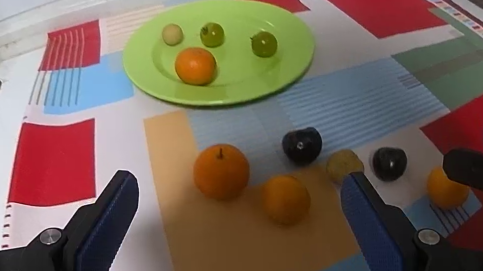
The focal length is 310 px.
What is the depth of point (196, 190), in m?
0.22
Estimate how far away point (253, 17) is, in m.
0.40
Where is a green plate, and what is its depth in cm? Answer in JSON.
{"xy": [244, 77], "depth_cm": 31.4}
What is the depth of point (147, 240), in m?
0.19
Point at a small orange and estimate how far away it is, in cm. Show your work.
Location: (194, 64)
Edges: (174, 66), (215, 66)
Size in the image = 215 − 174 = 41 px
Real size ≈ 3.9 cm
Depth = focal length × real size / size in the image = 310 × 3.9 / 41 = 29.5 cm
